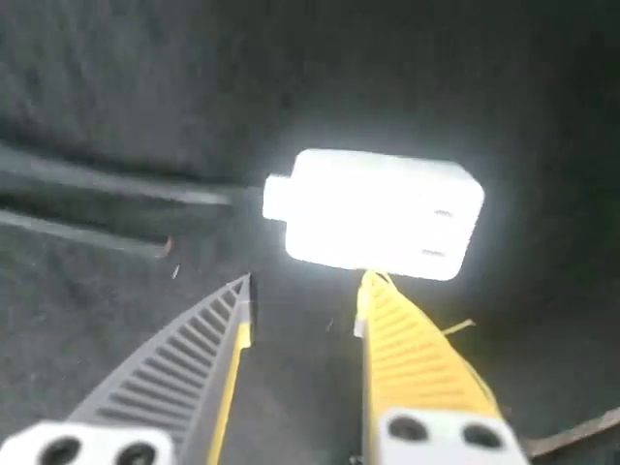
Input: Would you say the spot at (407,333) sits under 5 centimetres away from the camera? Return a boolean.
Output: False
Input: Next: the spot at (283,93) or the spot at (332,308), which is closer to the camera?
Output: spot at (283,93)
Input: How far do you reckon the spot at (412,67) is from the spot at (43,150) (centimetres)? No need to be exact. Leave out the unit.
Output: 10
Input: If you stretched a string from the spot at (332,308) straight to the spot at (139,387), how long would it be (centimetres)? No need to be exact. Leave out the unit.
Output: 8
Input: Need the farther of the spot at (139,387) and the spot at (43,150) from the camera.
Output: spot at (43,150)
